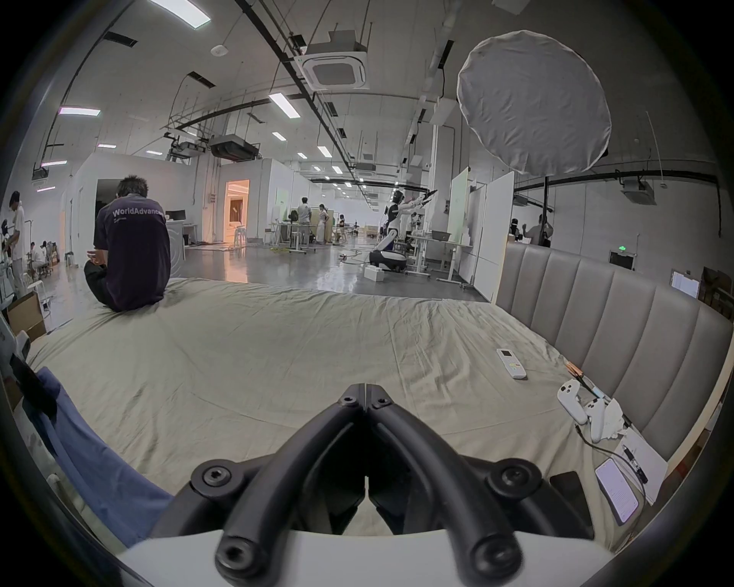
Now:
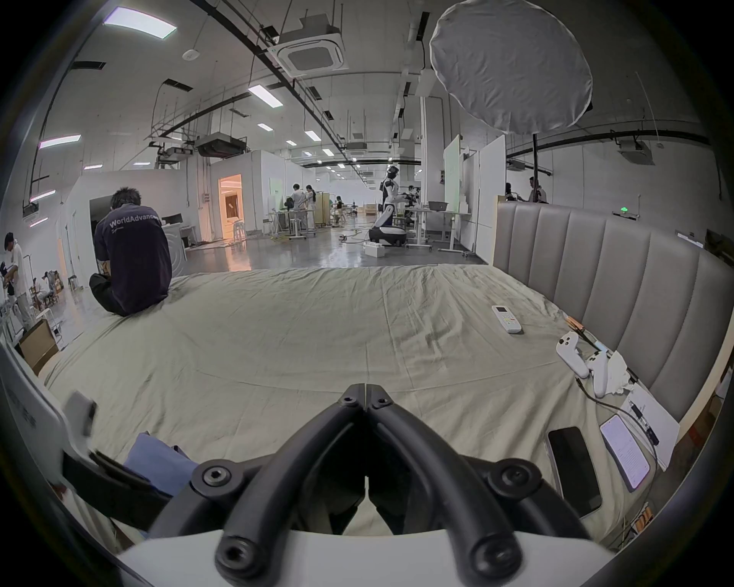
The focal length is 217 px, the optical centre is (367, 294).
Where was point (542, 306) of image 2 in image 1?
[544, 350]
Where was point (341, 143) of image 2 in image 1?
[350, 162]
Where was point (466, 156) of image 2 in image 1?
[473, 188]
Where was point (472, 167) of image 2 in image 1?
[478, 200]
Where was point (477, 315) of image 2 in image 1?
[483, 359]
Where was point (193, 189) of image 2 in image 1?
[200, 187]
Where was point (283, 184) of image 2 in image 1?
[289, 195]
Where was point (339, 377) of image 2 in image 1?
hidden
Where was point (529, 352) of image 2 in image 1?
[532, 399]
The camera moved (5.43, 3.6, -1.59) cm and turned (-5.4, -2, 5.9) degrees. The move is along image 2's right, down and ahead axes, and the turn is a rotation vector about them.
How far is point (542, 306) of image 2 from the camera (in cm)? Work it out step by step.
Match in image 1: (544, 350)
Lens distortion: too large to triangulate
Depth by eye ≈ 58.2 cm
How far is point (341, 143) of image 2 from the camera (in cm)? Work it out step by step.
Match in image 1: (350, 162)
Lens distortion: too large to triangulate
Depth by eye ≈ 651.3 cm
